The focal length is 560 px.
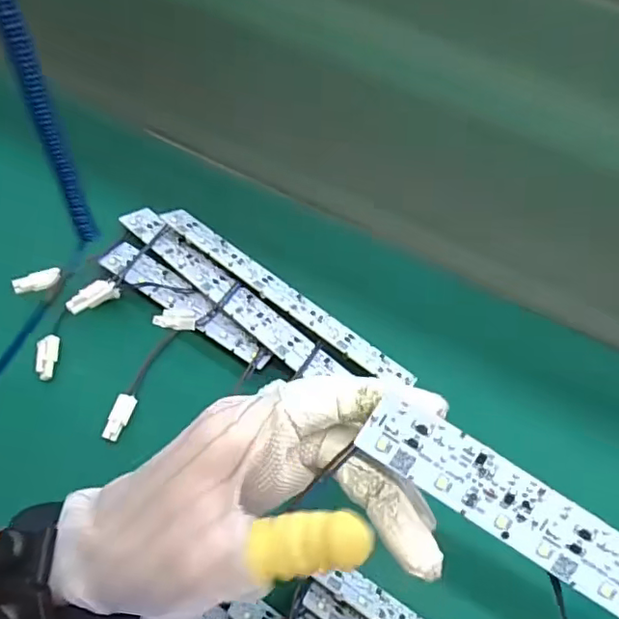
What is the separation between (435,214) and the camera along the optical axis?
0.564 metres

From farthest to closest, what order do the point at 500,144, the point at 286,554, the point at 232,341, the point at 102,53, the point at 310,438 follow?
1. the point at 500,144
2. the point at 102,53
3. the point at 232,341
4. the point at 310,438
5. the point at 286,554

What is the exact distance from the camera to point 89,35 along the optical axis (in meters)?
0.421

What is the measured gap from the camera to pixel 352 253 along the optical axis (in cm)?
37.7

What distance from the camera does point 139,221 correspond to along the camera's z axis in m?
0.383

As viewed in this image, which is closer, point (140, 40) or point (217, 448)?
point (217, 448)

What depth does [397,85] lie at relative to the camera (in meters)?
0.561

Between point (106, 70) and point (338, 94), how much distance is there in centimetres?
22.4

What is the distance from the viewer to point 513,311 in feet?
1.199

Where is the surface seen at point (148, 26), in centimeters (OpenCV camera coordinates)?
(-13.1, -23.1, 46.0)

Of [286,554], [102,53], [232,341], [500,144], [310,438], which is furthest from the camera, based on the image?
[500,144]

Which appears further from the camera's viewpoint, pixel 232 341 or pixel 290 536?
pixel 232 341

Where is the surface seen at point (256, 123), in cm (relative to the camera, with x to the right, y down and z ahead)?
(-4.9, -17.2, 52.3)

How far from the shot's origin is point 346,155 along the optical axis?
559mm

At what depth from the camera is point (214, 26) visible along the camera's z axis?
19.63 inches

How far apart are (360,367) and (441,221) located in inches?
11.04

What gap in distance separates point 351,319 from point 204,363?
0.319 ft

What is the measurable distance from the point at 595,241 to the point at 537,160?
9.4cm

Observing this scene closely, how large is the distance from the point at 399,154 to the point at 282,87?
0.434ft

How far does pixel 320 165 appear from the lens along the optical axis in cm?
55.2

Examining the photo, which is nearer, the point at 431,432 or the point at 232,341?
the point at 431,432

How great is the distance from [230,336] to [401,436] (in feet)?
0.560

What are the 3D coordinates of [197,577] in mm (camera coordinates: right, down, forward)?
(-36, 86, 182)
